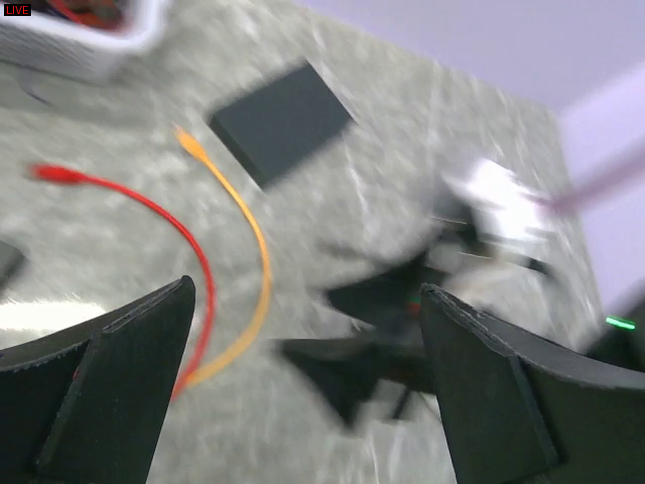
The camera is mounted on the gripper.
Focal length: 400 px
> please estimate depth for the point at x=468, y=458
about 10.2 cm
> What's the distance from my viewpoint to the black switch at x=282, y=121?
about 44.8 cm
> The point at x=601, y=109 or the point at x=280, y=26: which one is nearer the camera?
the point at x=280, y=26
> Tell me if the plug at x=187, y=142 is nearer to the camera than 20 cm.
no
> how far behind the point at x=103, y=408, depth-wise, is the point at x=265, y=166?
about 33.2 cm
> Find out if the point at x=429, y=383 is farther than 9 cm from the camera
yes
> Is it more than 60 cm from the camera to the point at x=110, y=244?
no
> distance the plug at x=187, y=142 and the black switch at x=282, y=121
about 10.8 cm
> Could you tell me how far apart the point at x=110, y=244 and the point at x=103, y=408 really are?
about 29.8 cm
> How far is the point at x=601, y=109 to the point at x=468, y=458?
about 89.7 cm
